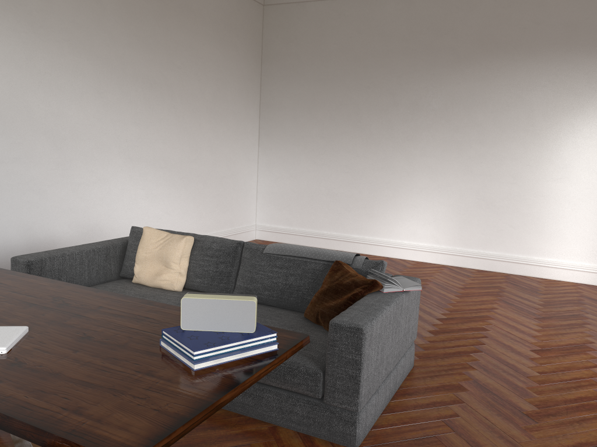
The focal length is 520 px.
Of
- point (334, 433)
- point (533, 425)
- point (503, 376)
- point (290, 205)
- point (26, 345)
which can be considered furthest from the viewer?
point (290, 205)

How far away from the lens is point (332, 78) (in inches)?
299

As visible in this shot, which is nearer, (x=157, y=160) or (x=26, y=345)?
(x=26, y=345)

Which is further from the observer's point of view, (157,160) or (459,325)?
(157,160)

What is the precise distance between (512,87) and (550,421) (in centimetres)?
482

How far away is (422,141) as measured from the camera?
715cm

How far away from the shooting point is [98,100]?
531 centimetres

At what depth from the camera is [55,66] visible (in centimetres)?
481

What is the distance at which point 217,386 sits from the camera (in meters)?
1.59

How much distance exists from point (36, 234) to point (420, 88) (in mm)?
5093

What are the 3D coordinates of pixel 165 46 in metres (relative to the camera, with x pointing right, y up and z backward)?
(-1.57, 2.23, -6.12)

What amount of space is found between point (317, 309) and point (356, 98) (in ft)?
16.2

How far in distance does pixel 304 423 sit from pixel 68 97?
3.94 m

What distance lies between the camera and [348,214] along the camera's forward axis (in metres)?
7.76

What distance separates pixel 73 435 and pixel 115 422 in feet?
0.35

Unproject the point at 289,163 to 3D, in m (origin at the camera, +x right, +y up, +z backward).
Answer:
(-0.14, 1.12, -8.09)

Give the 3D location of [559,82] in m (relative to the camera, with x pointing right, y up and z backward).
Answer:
(3.21, 1.87, -6.34)

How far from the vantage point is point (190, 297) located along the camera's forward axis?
188 cm

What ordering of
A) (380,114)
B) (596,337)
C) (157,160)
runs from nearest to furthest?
(596,337) → (157,160) → (380,114)

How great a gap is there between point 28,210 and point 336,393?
11.7ft

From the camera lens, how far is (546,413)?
3.09 m

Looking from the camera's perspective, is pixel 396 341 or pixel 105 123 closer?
pixel 396 341

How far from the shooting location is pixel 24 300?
92.3 inches
